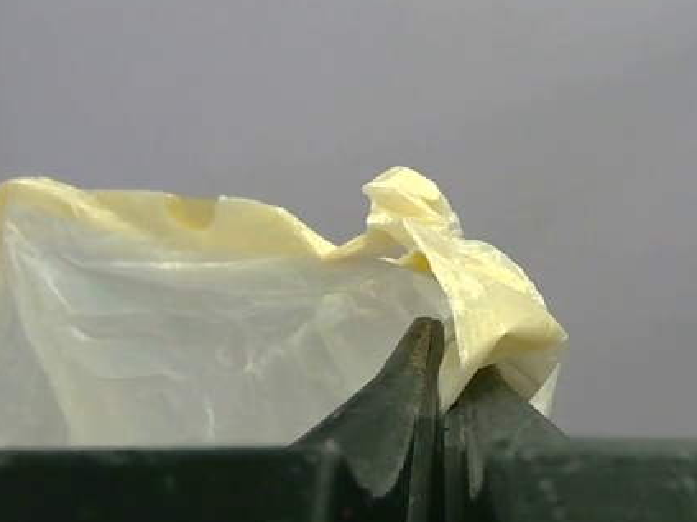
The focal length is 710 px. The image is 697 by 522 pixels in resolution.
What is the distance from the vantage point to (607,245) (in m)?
0.702

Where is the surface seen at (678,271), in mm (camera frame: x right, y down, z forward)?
(339, 11, 690)

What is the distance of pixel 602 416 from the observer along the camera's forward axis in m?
0.745

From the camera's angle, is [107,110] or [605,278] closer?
[605,278]

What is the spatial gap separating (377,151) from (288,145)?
0.303ft

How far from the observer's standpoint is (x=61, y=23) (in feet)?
2.519

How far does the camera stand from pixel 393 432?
86 millimetres

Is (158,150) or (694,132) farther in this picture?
(158,150)

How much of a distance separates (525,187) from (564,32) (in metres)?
0.158

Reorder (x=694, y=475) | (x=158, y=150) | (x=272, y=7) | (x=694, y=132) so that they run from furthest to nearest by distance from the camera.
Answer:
(x=158, y=150) → (x=272, y=7) → (x=694, y=132) → (x=694, y=475)

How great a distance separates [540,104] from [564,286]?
0.190 meters

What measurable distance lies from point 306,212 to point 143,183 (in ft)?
0.587

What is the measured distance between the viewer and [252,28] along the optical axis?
0.727 m

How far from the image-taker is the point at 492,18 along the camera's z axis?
26.66 inches

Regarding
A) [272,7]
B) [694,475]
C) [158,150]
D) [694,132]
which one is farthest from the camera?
[158,150]

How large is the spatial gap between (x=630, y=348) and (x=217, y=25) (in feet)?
1.773

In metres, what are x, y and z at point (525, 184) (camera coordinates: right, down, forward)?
(0.181, -0.078, 0.706)

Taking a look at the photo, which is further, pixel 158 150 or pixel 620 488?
pixel 158 150

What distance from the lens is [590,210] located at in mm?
697

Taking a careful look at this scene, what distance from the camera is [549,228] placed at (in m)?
0.711

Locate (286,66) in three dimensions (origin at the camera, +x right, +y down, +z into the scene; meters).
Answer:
(-0.060, -0.197, 0.730)

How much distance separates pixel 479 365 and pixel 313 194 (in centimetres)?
65.1

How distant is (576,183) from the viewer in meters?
0.694
